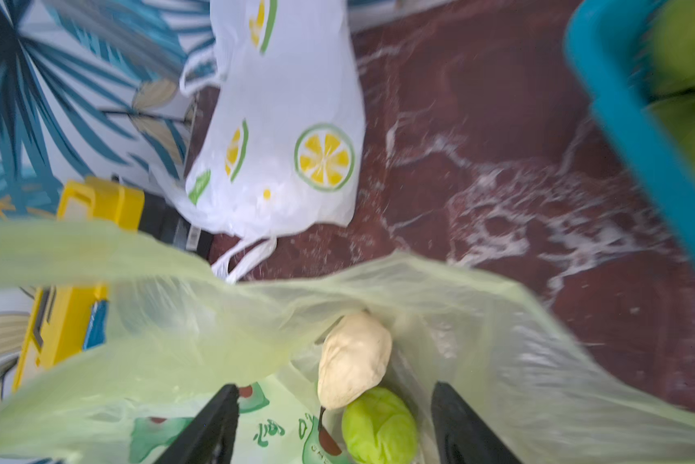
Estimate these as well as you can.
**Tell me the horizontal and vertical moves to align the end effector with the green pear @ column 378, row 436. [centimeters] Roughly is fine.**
Right 4 centimeters, down 17 centimeters.

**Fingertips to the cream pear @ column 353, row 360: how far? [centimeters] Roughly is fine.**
Around 17 centimeters.

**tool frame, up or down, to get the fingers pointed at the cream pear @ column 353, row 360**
Down.

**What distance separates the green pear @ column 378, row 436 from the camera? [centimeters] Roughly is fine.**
Around 25 centimeters.

